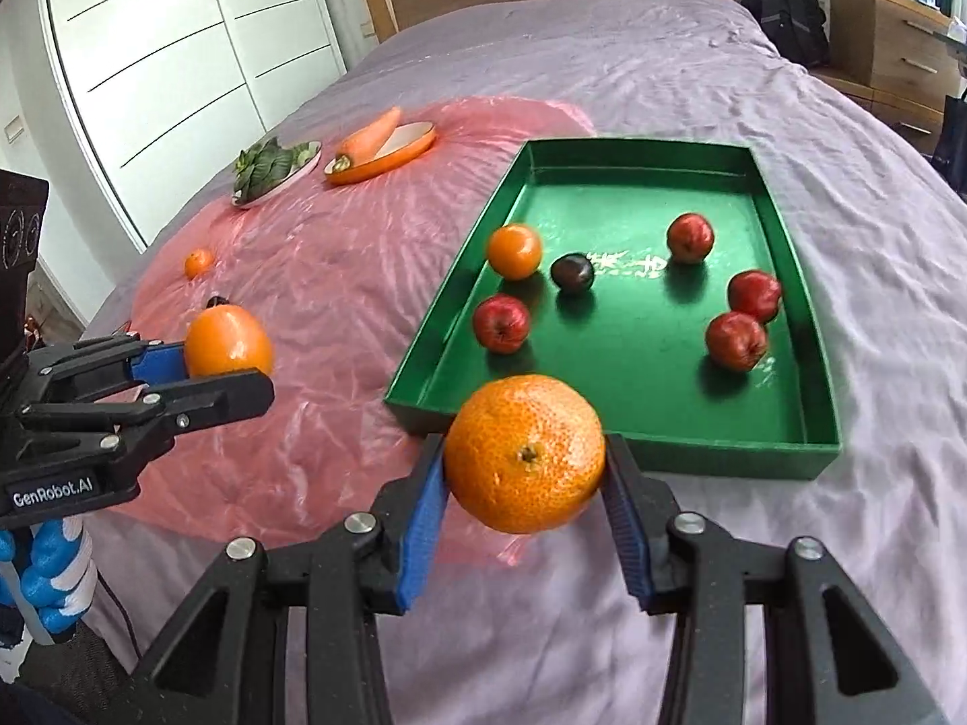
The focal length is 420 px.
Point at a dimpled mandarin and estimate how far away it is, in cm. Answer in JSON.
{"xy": [523, 423], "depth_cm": 10.1}
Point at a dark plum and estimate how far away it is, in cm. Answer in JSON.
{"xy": [572, 274], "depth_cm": 25.3}
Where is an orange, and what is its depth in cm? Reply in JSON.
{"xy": [514, 250], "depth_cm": 26.6}
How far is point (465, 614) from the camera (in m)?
0.144
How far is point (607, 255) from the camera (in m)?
0.287
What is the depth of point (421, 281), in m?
0.298
